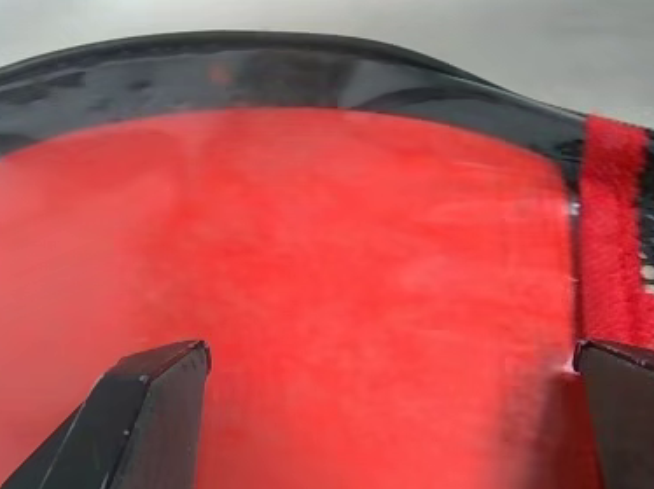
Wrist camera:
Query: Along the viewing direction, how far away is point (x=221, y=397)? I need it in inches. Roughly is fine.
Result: 4 in
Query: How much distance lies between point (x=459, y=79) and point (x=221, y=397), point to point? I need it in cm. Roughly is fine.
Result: 8 cm
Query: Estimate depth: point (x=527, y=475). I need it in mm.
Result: 95 mm
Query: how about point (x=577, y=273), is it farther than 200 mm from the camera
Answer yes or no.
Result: no
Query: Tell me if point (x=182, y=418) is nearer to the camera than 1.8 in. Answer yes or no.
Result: no
